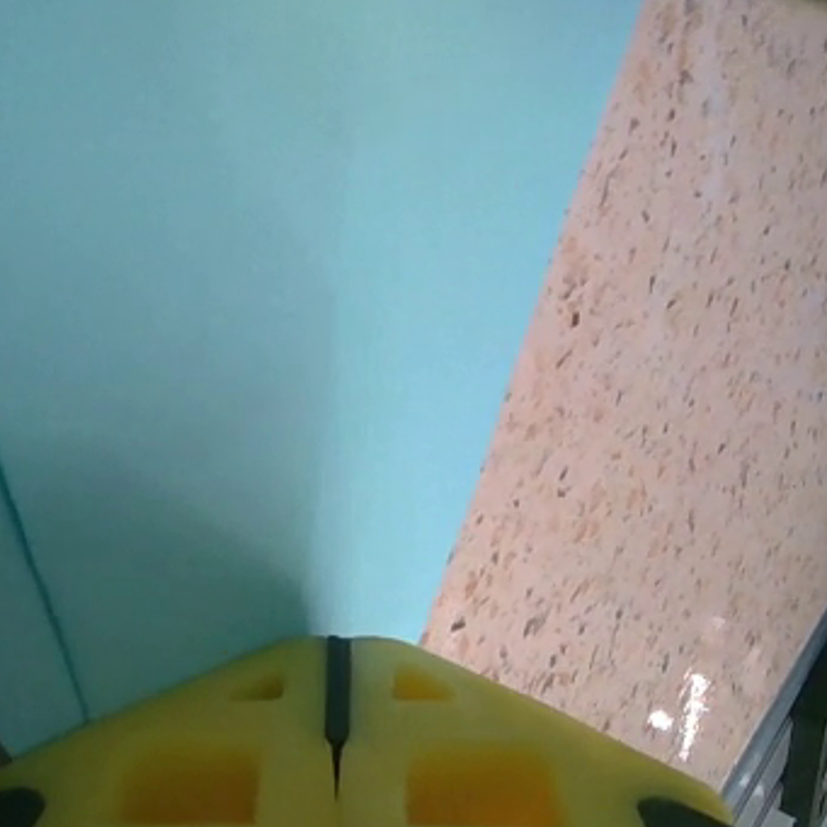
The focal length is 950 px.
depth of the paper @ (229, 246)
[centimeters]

7.4

